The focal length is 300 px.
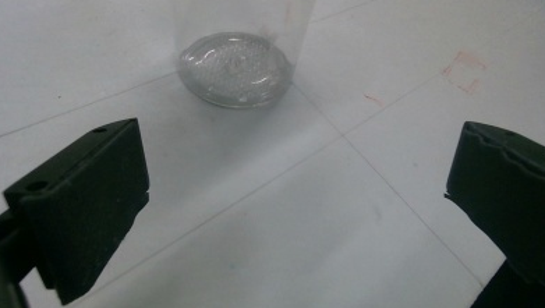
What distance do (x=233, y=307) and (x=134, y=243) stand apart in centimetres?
5.1

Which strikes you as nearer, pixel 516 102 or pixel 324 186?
pixel 324 186

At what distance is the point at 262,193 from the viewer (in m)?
0.156

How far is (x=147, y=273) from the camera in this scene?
127 millimetres

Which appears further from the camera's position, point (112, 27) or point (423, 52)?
point (423, 52)

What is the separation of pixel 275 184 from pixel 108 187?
0.323 feet

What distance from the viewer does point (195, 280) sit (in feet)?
0.424

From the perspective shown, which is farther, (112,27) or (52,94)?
(112,27)

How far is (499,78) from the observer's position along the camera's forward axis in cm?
24.2

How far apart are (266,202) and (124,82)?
0.110m

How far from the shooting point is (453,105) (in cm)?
21.6

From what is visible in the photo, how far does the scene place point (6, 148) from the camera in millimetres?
148

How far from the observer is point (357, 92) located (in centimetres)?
20.6

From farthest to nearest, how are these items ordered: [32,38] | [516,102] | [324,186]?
[516,102], [32,38], [324,186]

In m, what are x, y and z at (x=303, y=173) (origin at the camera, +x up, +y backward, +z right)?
(-0.011, -0.166, 0.017)

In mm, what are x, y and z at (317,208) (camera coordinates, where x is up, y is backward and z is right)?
(-28, -156, 23)

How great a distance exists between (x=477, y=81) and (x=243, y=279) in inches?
9.13

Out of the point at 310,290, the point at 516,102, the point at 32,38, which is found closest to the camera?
the point at 310,290

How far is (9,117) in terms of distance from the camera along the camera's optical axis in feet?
0.514

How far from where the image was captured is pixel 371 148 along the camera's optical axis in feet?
0.600

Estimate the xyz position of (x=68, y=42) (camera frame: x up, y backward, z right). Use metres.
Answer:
(0.069, -0.190, -0.126)

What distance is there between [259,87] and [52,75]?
119 millimetres

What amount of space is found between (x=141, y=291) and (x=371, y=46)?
0.730 ft
